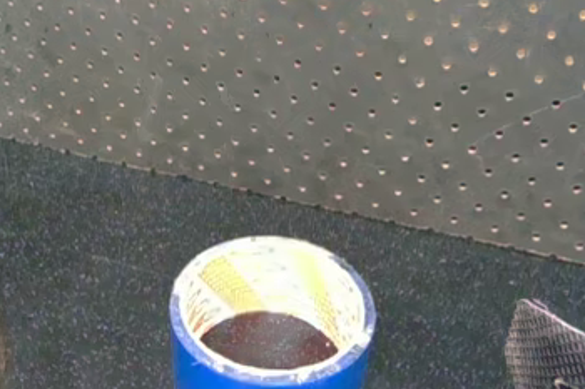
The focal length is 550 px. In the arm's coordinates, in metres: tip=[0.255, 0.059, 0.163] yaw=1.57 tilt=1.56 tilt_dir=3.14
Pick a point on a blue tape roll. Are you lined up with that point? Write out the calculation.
Blue tape roll: pixel (273, 336)
Going straight down, the gripper lands: below the image
Gap right in the image ≈ 0.014 m
Gap up in the image ≈ 0.133 m
Image right, in the arm's axes = (cos(yaw), sin(yaw)) = (cos(1.57), sin(1.57)) = (0.001, 1.000)
Image up, in the arm's axes = (-sin(yaw), cos(yaw)) = (-1.000, 0.001)
Move = gap right × image right + gap up × image up = 0.014 × (0.001, 1.000) + 0.133 × (-1.000, 0.001) = (-0.133, 0.014) m
Target = tip + move = (0.255, 0.059) + (-0.133, 0.014) = (0.122, 0.073) m
Distance to move = √((-0.133)² + 0.014²) = 0.134 m
Lined up (within 0.02 m)? 0.134 ≥ 0.02, so no
